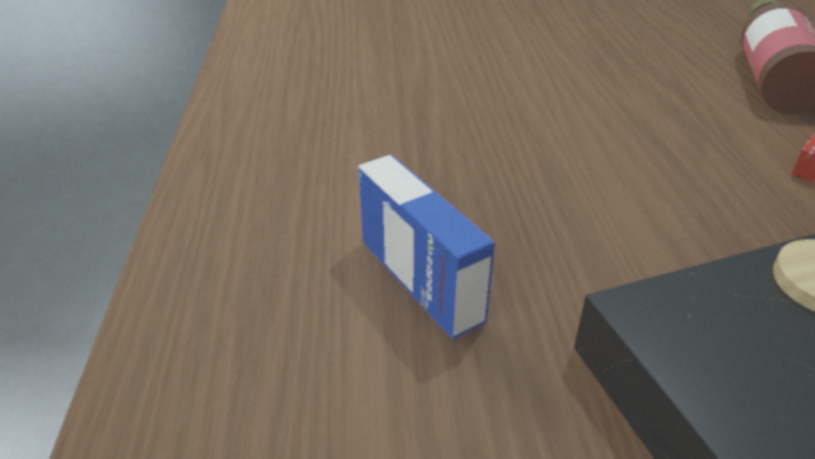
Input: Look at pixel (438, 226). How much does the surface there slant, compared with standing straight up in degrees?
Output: 89
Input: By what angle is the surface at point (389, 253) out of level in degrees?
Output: 90
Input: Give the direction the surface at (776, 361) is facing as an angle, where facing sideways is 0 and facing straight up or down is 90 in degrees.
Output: 90
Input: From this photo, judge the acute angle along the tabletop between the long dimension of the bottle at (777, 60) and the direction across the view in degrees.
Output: 76
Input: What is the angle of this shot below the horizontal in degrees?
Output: 38
